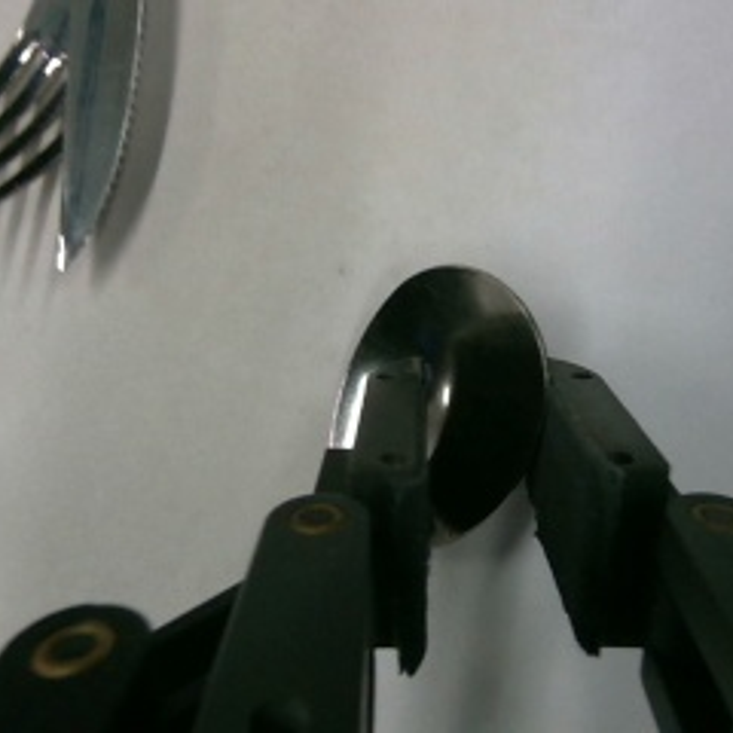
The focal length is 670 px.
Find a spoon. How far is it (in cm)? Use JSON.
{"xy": [453, 322], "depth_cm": 9.1}
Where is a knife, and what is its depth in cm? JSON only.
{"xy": [99, 68], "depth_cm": 11.9}
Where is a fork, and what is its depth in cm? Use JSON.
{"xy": [25, 80], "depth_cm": 12.6}
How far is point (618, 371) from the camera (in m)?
0.113
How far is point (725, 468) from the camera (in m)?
0.110
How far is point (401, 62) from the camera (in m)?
0.119
